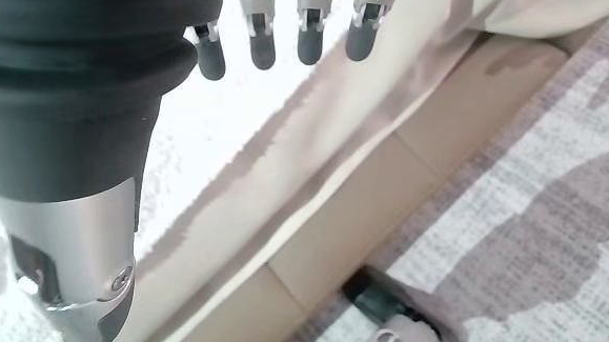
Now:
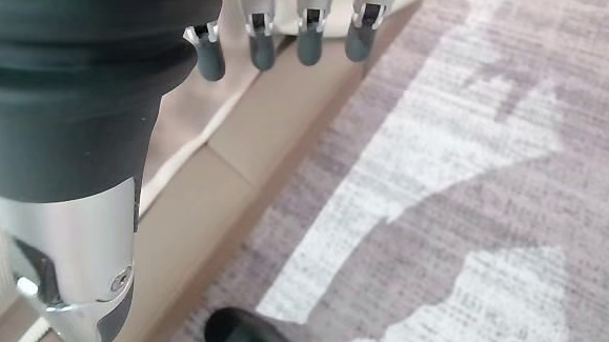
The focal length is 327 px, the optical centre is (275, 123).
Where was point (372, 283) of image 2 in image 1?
[507, 274]
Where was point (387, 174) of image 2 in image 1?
[537, 173]
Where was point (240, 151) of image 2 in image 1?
[441, 148]
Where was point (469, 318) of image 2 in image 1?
[602, 324]
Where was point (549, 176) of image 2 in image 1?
out of view
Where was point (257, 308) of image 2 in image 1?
[387, 271]
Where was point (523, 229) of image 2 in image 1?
out of view
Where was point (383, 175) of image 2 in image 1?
[532, 174]
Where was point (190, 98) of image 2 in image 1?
[409, 94]
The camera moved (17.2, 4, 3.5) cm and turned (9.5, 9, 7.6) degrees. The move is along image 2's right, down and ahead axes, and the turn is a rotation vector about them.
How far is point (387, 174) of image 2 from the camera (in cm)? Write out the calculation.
Match in image 1: (537, 173)
Lens distortion: small
With the camera's turn undone = (537, 173) rotated by (-9.5, -9, -7.6) degrees = (475, 192)
Disparity in x = 475 - 387 = 88 px
Pixels from centre = 475 - 275 = 200 px
Depth = (focal length × move right - pixels from centre × move ahead) / disparity = (327 × 17.2 - 200 × 3.5) / 88 = (5624.4 - 700) / 88 = 4924.4 / 88 = 56.0 cm
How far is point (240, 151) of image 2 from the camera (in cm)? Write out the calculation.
Match in image 1: (441, 148)
Lens distortion: small
With the camera's turn undone = (441, 148) rotated by (-9.5, -9, -7.6) degrees = (389, 182)
Disparity in x = 389 - 240 = 149 px
Pixels from centre = 389 - 275 = 114 px
Depth = (focal length × move right - pixels from centre × move ahead) / disparity = (327 × 17.2 - 114 × 3.5) / 149 = (5624.4 - 399) / 149 = 5225.4 / 149 = 35.1 cm
